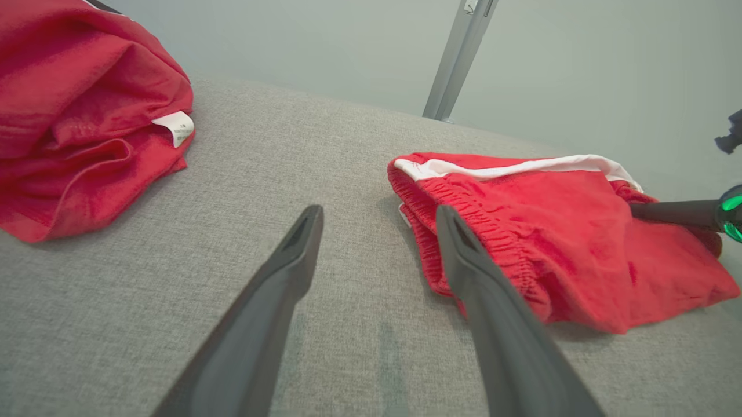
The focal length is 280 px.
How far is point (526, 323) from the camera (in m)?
0.062
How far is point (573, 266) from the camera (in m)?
0.155
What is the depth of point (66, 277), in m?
0.136
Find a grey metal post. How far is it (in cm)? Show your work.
Pixel: (458, 57)
Edge pixels: (443, 51), (472, 63)
Size in the image = sqrt((472 - 443)^2 + (63 - 51)^2) = 31 px
Actual size: about 6.9 cm
Distance from the camera = focal length * actual size / size in the image = 280 * 6.9 / 31 = 62.3 cm
